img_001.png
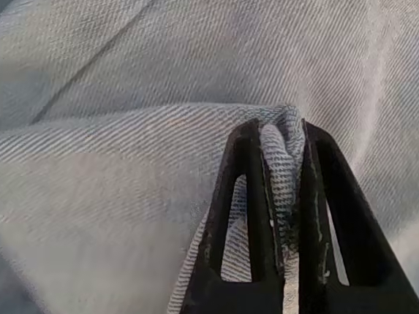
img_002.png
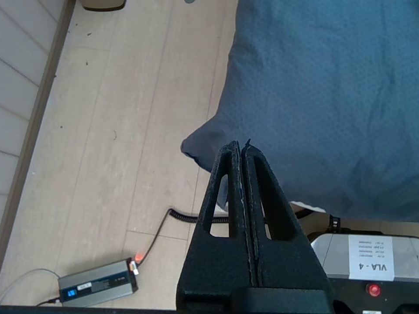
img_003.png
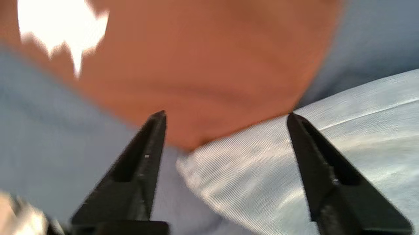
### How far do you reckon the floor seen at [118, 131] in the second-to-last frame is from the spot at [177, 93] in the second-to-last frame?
0.264 m

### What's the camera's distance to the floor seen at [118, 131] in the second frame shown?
1.082 m

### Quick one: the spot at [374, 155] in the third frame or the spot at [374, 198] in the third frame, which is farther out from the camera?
the spot at [374, 155] in the third frame

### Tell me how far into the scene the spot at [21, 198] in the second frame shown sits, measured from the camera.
1.079 m

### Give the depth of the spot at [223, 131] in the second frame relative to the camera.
0.429 m

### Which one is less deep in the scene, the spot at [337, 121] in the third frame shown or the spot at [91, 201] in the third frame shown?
the spot at [91, 201] in the third frame shown

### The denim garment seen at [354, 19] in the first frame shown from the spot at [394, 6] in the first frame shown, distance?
0.024 m

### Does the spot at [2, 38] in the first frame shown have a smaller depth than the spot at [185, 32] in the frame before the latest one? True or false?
true

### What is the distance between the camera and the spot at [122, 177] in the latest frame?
0.071 m

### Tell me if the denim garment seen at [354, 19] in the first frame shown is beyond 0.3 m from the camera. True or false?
false

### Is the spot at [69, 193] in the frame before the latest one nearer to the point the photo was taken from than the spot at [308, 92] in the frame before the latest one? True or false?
false

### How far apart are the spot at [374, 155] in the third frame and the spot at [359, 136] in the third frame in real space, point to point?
0.029 m

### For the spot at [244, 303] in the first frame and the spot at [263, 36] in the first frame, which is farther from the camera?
the spot at [263, 36] in the first frame

